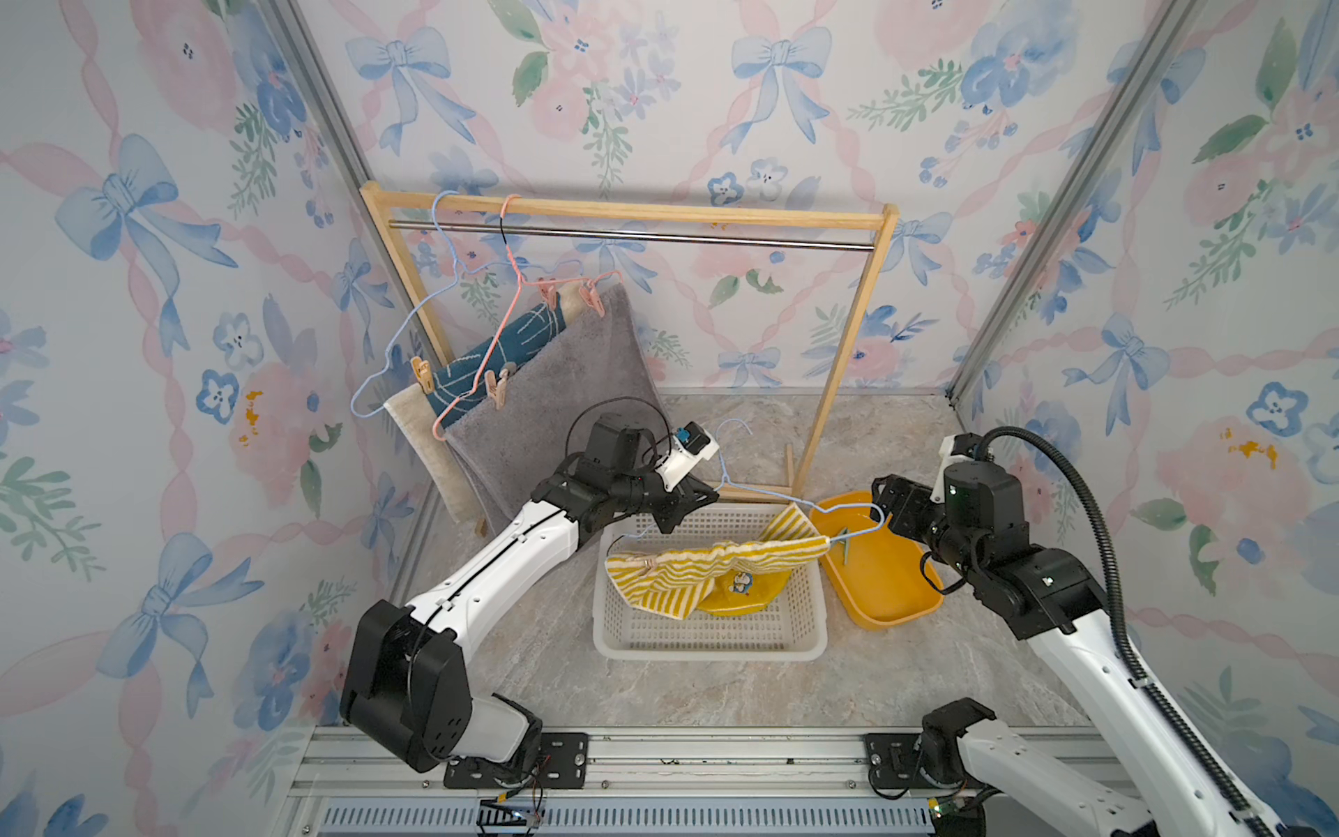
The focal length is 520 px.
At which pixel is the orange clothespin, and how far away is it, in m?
(422, 369), 0.666 m
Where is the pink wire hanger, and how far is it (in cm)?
(476, 389), 65.5 cm
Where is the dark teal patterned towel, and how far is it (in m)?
(457, 382), 0.731 m
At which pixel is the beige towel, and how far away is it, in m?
(414, 413), 0.713 m
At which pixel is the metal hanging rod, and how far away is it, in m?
(413, 224), 0.632 m
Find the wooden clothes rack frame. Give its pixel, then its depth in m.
(377, 199), 0.603 m
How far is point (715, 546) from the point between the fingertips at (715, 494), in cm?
8.4
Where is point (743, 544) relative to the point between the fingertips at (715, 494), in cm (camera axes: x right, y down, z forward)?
3.4, 6.2, -6.3
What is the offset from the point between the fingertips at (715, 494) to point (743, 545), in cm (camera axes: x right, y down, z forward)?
3.5, 6.4, -6.4
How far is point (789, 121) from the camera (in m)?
0.83
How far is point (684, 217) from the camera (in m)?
0.59
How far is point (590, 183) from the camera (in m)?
0.90
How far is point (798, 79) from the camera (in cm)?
78.8
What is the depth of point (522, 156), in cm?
86.5
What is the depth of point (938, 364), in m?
1.21
